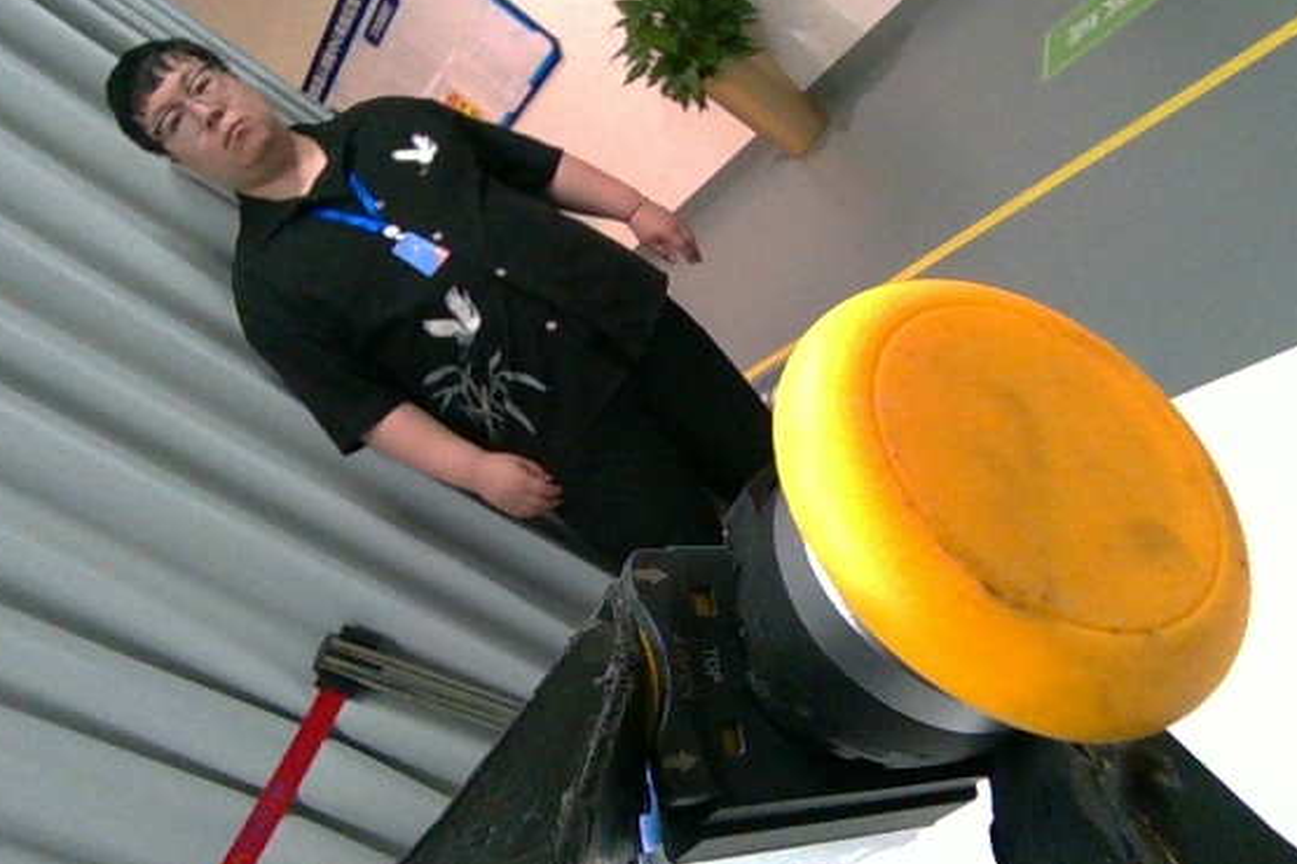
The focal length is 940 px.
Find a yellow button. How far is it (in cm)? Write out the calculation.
Pixel: (1007, 511)
Edges: (821, 318), (1204, 700)
Span in pixels = sqrt((1204 - 821)^2 + (700 - 318)^2) = 541 px
Physical span ≈ 4.0 cm
Depth = focal length * physical span / span in pixels = 940 * 4.0 / 541 = 7.0 cm
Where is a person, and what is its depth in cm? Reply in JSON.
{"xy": [436, 324], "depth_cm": 126.4}
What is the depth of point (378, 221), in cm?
126.1
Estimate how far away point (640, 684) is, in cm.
8.3
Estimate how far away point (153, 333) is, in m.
1.491
